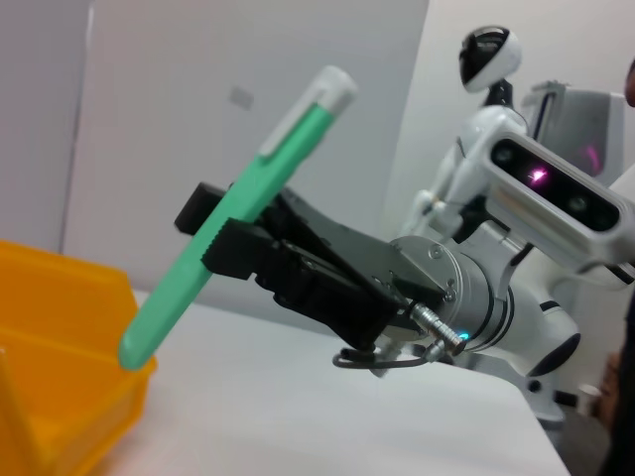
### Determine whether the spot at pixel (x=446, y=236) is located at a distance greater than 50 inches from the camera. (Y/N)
Y

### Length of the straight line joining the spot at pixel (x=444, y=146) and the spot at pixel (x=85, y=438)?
roughly 92 inches

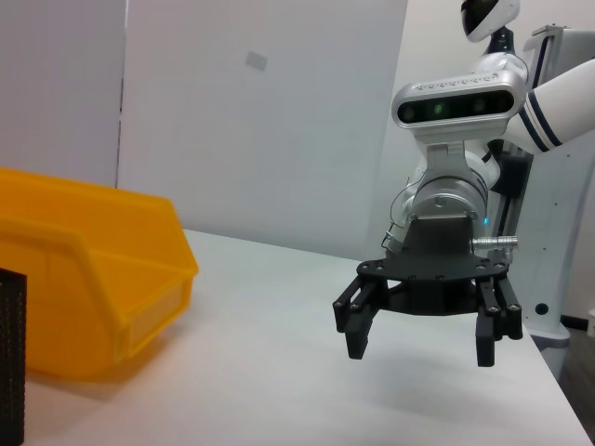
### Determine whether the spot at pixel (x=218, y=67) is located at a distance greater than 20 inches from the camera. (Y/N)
Y

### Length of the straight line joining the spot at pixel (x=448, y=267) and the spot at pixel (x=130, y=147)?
roughly 26 inches

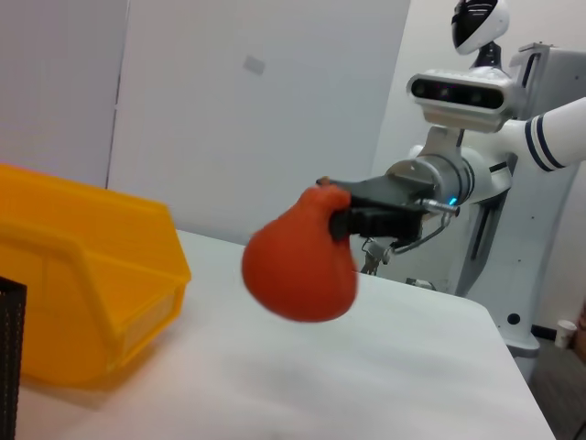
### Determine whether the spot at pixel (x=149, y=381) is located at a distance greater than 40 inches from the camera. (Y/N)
N

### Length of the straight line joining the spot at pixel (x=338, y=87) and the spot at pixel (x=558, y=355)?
roughly 99 inches

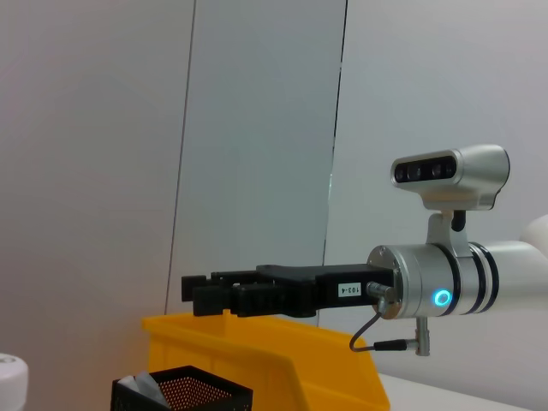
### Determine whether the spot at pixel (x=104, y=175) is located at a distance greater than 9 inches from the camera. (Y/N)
Y

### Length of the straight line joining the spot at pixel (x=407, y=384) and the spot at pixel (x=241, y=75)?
roughly 21 inches

